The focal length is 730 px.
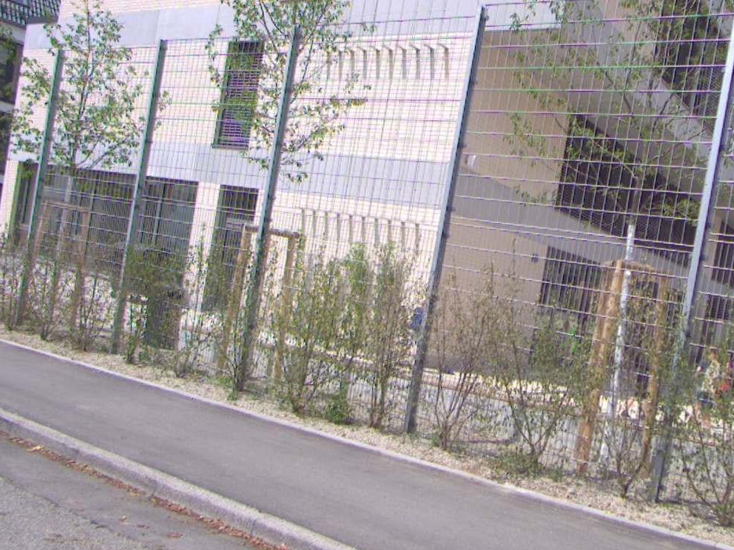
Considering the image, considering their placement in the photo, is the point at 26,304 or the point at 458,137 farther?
the point at 26,304

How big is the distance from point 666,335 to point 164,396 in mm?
5437

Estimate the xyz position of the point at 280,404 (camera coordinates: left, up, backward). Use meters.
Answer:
(0.89, -1.35, -8.08)

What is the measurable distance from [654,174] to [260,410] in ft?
14.9

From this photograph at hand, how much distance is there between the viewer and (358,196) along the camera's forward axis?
16.6 metres

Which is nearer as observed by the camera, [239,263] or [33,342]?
[239,263]

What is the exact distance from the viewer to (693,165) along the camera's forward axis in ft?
20.9

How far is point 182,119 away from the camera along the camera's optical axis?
21081mm

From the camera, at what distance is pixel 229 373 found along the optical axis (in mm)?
8359

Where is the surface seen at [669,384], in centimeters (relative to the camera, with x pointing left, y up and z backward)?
(-223, -78, -509)

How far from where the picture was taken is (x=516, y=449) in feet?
23.8

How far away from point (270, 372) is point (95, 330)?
3282 mm

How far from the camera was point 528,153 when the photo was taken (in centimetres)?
659

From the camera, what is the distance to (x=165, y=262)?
9639 mm

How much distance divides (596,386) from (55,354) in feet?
23.5

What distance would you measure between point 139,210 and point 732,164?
7637 mm

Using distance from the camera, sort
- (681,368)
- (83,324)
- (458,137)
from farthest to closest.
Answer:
(83,324) > (458,137) > (681,368)

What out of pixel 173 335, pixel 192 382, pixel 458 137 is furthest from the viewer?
pixel 173 335

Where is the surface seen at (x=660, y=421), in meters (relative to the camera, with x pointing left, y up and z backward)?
(-2.21, -1.06, -5.21)

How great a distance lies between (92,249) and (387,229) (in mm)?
6730

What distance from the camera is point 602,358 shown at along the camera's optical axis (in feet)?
18.7

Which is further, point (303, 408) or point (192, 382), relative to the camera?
point (192, 382)

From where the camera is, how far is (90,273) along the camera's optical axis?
1024 cm
